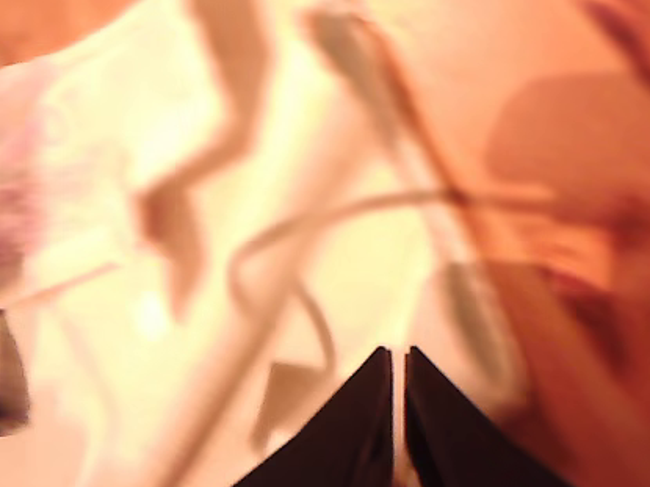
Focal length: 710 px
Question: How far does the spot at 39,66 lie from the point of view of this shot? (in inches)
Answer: roughly 11.4 in

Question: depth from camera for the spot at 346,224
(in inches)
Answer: roughly 8.2 in

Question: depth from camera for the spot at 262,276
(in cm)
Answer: roughly 22.1 cm

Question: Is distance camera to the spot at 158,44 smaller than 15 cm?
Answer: no

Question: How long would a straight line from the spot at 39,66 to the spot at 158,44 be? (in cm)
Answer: roughly 5.9 cm

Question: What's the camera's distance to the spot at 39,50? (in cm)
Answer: roughly 29.7 cm

